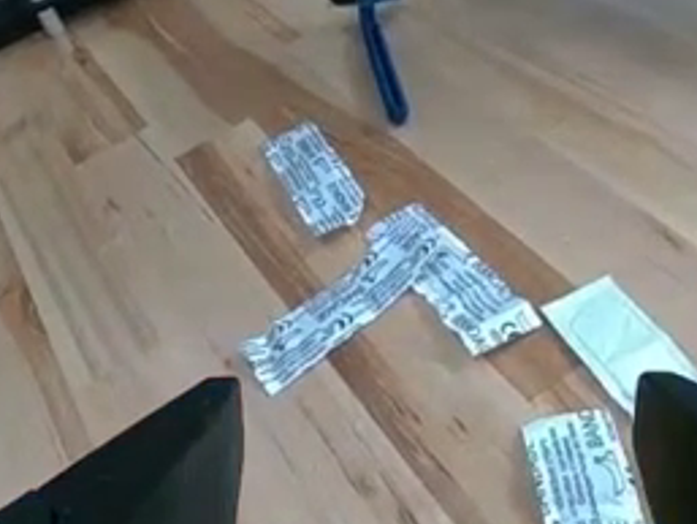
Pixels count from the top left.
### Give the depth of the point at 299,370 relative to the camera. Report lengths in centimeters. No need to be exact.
32 cm

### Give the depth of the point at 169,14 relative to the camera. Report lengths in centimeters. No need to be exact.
56 cm

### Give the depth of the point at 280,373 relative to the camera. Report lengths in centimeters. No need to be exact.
32 cm

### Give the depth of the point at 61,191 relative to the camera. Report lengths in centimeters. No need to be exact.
45 cm

